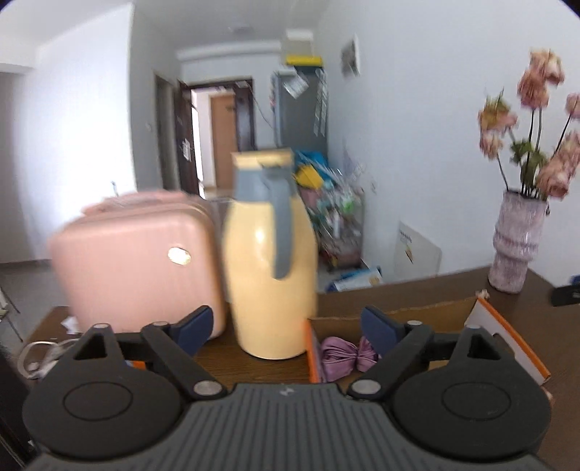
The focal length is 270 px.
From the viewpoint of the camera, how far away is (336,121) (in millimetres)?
2384

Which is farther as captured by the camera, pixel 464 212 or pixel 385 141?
pixel 385 141

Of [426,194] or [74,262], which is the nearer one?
[74,262]

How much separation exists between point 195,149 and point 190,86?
1.117 metres

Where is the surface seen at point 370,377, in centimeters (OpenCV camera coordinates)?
(2.2, 3.6, 6.4)

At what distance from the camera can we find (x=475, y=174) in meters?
0.833

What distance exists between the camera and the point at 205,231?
37.3 cm

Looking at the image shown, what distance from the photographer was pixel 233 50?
3360mm

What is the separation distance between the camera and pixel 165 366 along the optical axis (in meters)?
0.068

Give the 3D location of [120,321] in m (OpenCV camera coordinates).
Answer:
(-0.281, 0.132, 0.378)

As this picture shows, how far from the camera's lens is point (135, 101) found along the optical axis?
207.7cm

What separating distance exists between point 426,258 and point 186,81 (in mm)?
4326

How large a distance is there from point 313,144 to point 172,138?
2114 mm

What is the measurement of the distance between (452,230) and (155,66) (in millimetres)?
3407

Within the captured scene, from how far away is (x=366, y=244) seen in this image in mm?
2012

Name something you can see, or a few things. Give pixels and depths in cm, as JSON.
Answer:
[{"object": "yellow thermos jug", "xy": [272, 253], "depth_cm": 32.2}, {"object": "pink case", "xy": [137, 261], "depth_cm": 34.9}, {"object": "open cardboard box", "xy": [428, 313], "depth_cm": 39.5}, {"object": "crumpled purple cloth", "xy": [344, 353], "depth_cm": 35.6}]

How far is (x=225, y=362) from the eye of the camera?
396 mm

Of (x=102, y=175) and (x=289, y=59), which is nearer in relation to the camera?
(x=102, y=175)
